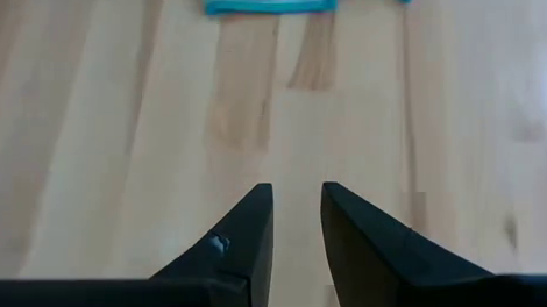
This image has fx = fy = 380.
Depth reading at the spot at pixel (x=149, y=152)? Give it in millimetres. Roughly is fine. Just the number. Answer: 242
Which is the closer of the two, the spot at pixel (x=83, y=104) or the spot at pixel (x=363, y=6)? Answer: spot at pixel (x=83, y=104)
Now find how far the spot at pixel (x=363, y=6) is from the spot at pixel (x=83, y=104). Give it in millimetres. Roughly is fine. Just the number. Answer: 218
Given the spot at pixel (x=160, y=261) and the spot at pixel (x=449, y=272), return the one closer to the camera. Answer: spot at pixel (x=449, y=272)
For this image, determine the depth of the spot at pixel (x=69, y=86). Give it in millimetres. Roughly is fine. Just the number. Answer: 246
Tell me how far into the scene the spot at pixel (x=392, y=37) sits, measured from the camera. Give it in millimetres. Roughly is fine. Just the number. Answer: 290
